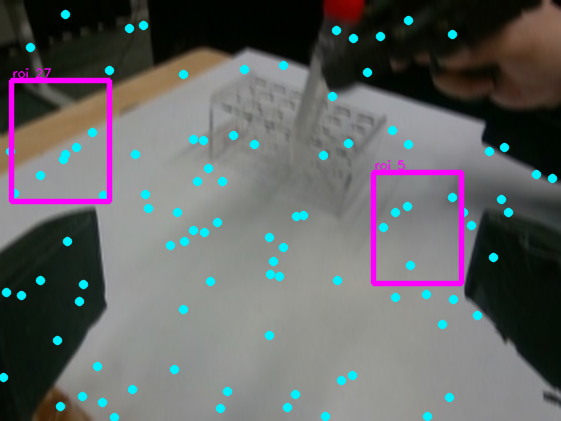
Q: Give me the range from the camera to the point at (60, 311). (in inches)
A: roughly 2.7 in
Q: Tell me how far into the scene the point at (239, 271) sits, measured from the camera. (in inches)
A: roughly 12.1 in
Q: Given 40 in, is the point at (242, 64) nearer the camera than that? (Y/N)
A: Y
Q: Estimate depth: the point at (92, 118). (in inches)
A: roughly 18.8 in
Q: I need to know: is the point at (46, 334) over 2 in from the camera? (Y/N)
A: Y
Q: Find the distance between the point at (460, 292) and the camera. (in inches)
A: roughly 12.6 in
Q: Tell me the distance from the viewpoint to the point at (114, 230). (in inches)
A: roughly 12.6 in
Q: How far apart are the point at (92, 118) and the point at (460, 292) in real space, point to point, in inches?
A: roughly 18.2 in
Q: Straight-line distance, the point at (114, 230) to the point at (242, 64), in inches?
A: roughly 15.5 in
